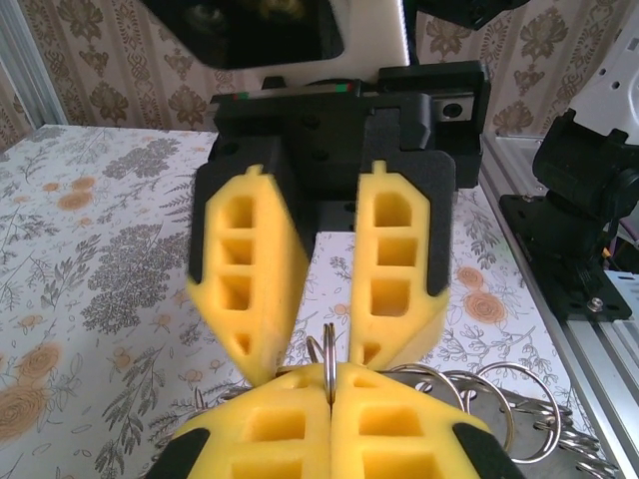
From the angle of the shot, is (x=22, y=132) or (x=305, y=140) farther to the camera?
(x=22, y=132)

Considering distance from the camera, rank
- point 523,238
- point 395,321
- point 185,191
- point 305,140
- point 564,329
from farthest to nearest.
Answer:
point 185,191 → point 523,238 → point 564,329 → point 305,140 → point 395,321

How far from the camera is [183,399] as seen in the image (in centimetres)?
29.6

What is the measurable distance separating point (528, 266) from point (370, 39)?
38.7 centimetres

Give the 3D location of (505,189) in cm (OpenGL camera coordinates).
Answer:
(25.5, 7.1, -53.9)

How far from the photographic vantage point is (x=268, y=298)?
11.1 centimetres

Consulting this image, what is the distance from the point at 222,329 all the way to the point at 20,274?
395mm

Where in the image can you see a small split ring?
[327, 359]

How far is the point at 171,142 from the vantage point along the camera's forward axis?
24.37 inches

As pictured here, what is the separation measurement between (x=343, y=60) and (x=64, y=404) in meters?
0.319

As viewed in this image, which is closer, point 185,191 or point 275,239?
point 275,239

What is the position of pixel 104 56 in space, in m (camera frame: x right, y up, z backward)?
(-0.361, 0.304, -0.635)

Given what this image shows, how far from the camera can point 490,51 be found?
23.51 inches

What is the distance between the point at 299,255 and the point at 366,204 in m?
0.044

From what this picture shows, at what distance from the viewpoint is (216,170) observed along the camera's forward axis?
0.122 m

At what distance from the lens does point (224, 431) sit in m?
0.063

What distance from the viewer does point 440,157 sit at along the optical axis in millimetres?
106

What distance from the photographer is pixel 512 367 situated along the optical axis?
312 millimetres
